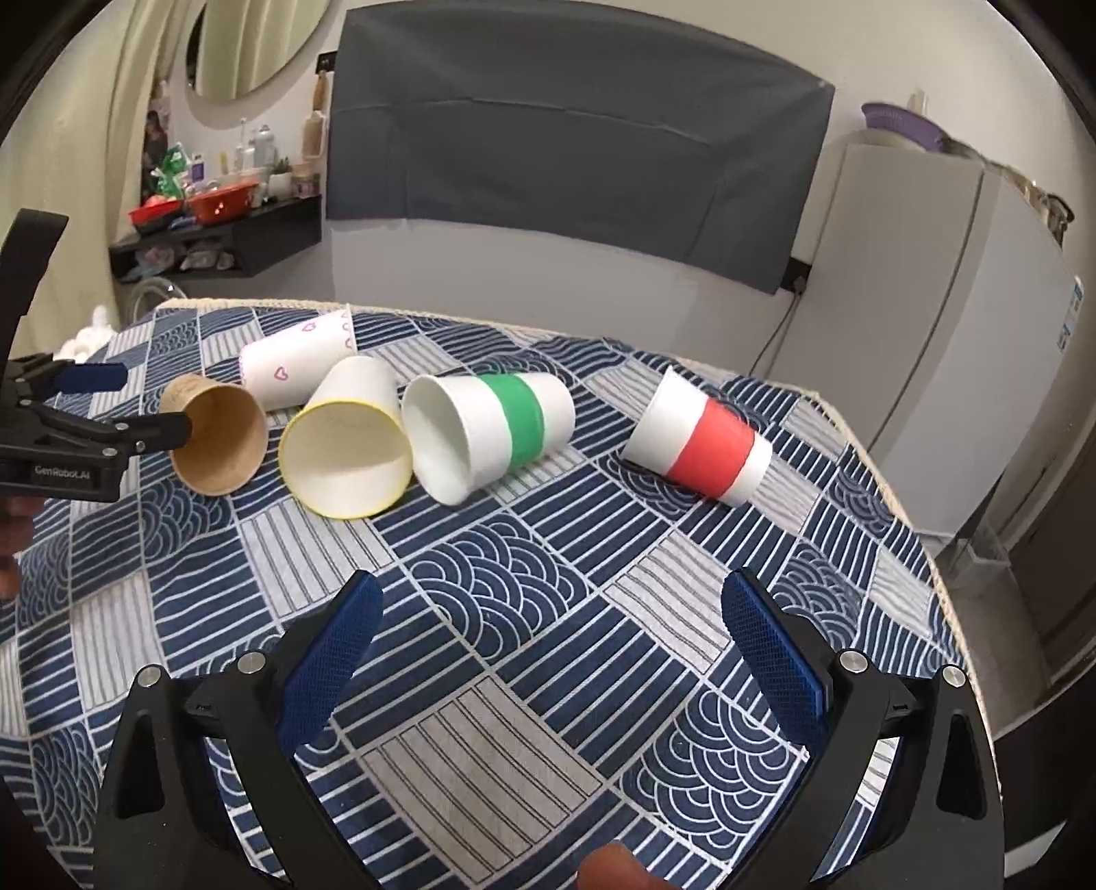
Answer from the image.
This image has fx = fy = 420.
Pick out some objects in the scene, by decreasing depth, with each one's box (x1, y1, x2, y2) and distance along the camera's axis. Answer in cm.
- black wall shelf: [109, 196, 322, 281]; 70.5 cm
- white cup with red band: [621, 369, 772, 507]; 25.1 cm
- white cup with pink hearts: [239, 308, 357, 411]; 24.4 cm
- brown paper cup: [160, 374, 268, 496]; 21.9 cm
- white cup with yellow rim: [278, 355, 412, 520]; 21.5 cm
- white cup with green band: [402, 372, 575, 506]; 20.0 cm

